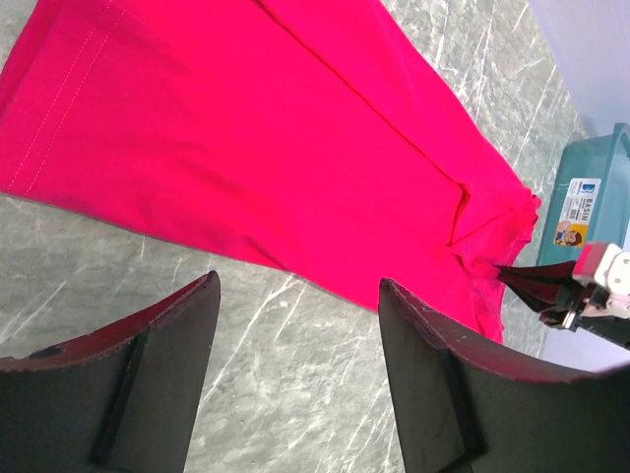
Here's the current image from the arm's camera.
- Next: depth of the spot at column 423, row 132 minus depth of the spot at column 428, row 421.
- 31.8 centimetres
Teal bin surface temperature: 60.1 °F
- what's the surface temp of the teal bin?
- 60.1 °F
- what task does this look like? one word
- Folding
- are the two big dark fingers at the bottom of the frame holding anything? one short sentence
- No, they're open with nothing gripped between them.
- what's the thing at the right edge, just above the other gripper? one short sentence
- It's a teal plastic bin with a label on it.
